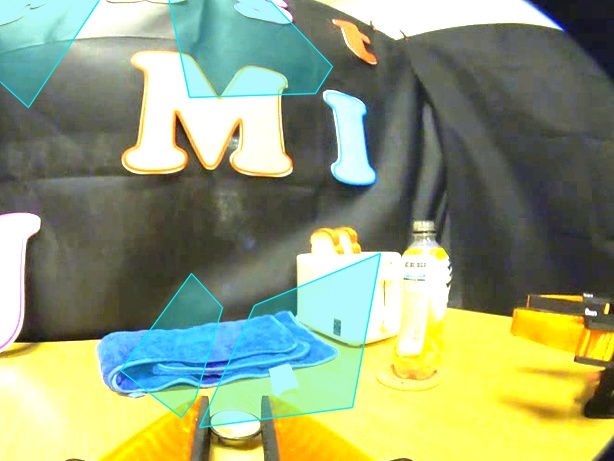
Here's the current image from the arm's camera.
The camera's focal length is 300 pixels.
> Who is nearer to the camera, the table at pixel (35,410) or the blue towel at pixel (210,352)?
For the table at pixel (35,410) versus the blue towel at pixel (210,352), closer to the camera is the table.
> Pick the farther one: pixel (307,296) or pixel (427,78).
For pixel (307,296) versus pixel (427,78), the deeper object is pixel (427,78).
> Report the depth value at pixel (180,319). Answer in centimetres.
The camera is separated from pixel (180,319) by 50.5 cm.
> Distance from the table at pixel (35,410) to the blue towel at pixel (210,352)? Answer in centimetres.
The distance separating the blue towel at pixel (210,352) and the table at pixel (35,410) is roughly 24.1 cm.
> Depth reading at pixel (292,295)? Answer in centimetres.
The distance from the camera to pixel (292,295) is 63.1 cm.
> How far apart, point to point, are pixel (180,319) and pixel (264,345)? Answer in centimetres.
Measured in 3D, the distance from pixel (180,319) to pixel (264,345) is 22.7 cm.
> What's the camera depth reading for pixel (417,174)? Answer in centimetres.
Relative to the camera, pixel (417,174) sits at a depth of 77.7 cm.
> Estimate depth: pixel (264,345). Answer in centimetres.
The distance between the lens and pixel (264,345) is 37.6 cm.
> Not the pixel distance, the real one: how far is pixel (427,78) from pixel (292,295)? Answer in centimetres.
The direct distance between pixel (427,78) and pixel (292,295) works out to 88.1 cm.
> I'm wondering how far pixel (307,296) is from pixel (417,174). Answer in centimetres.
Pixel (417,174) and pixel (307,296) sit about 50.2 cm from each other.
